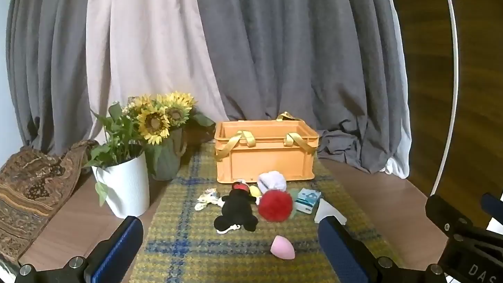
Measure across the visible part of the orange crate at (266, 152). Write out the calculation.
Real span ≈ 28.7 cm
Opposite edges: (214, 150), (318, 145)
Apparent span = √((318 - 214)² + (150 - 145)²) = 104 px
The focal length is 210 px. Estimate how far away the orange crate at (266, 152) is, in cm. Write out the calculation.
Depth = focal length · real span / apparent span = 210 · 28.7 / 104 = 58.0 cm
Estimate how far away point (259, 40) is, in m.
0.61
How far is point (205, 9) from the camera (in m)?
0.60
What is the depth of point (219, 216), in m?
0.44
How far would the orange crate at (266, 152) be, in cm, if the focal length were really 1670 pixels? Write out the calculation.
Depth = focal length · real span / apparent span = 1670 · 28.7 / 104 = 460.9 cm
